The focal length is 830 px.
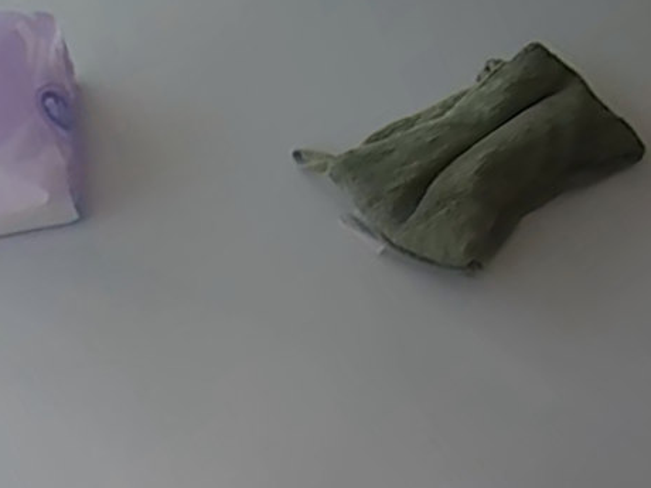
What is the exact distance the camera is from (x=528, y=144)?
50.9cm

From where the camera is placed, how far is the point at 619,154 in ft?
1.813

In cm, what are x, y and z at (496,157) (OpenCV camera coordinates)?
(10.4, -5.2, 49.8)

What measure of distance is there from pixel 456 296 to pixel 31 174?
0.835 feet

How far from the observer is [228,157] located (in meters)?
0.581

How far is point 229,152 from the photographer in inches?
22.98

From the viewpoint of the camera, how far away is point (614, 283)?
0.532 metres

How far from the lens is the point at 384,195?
502mm

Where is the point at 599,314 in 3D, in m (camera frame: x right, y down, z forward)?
(0.177, 0.046, 0.525)

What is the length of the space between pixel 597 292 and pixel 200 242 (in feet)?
0.859

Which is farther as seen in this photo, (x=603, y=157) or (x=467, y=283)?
(x=603, y=157)

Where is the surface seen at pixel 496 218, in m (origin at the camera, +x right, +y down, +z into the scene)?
(0.104, -0.016, 0.501)

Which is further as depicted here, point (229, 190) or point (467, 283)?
point (229, 190)

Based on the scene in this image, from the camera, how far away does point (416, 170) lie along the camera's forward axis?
19.96 inches

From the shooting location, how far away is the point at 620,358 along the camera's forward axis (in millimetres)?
476

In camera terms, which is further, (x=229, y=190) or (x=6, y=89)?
(x=229, y=190)

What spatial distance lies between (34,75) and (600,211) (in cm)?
37.7

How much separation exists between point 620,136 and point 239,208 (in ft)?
0.856

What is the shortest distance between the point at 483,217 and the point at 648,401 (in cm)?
14.1

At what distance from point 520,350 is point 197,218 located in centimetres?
22.5

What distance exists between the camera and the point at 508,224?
1.682ft
